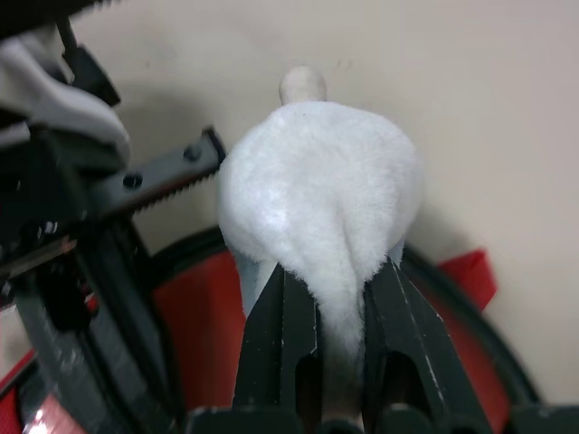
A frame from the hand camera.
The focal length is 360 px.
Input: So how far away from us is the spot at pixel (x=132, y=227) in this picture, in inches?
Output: 5.6 in
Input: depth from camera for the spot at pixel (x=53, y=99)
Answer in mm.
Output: 102 mm
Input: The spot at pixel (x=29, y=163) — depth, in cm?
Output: 9.4 cm
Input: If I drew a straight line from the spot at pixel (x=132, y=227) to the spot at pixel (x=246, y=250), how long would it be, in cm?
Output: 7.4 cm
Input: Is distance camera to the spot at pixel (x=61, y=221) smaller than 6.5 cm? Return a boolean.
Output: False
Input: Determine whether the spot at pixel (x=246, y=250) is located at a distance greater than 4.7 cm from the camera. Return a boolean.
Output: True
